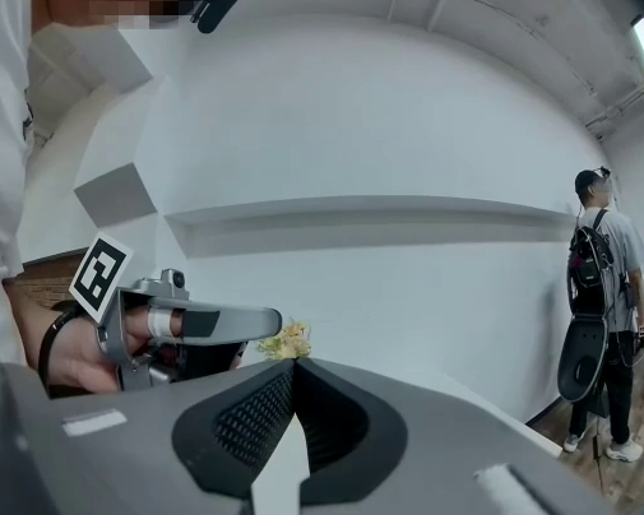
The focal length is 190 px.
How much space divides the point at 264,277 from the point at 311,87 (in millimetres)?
860

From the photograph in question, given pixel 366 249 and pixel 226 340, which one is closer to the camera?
pixel 226 340

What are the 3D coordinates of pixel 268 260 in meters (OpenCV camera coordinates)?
(-0.215, 0.012, 0.750)

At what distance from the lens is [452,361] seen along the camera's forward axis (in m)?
0.745

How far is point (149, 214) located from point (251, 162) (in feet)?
1.434

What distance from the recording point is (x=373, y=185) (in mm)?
646

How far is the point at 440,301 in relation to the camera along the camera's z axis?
2.544 ft

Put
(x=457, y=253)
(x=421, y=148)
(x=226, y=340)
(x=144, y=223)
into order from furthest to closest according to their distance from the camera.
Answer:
(x=457, y=253) > (x=421, y=148) > (x=144, y=223) > (x=226, y=340)

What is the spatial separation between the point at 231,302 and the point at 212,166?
54.6 cm

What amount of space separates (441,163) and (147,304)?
94.0cm

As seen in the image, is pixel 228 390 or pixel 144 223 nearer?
pixel 228 390

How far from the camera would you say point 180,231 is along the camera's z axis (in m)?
0.687

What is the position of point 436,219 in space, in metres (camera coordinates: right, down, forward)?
(0.525, -0.173, 0.821)

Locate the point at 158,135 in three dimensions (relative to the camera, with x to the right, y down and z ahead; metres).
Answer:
(-0.622, -0.493, 0.527)

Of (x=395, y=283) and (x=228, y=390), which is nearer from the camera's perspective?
(x=228, y=390)

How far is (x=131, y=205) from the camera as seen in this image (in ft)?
1.692

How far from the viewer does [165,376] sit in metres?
0.102

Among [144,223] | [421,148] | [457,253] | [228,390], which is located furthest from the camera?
[457,253]

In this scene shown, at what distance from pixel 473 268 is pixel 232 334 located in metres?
1.045

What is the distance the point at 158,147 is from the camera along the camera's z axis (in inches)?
21.05

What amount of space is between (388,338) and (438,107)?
42.87 inches

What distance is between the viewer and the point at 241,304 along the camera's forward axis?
0.721 m

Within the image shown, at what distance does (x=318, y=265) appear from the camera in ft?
2.495
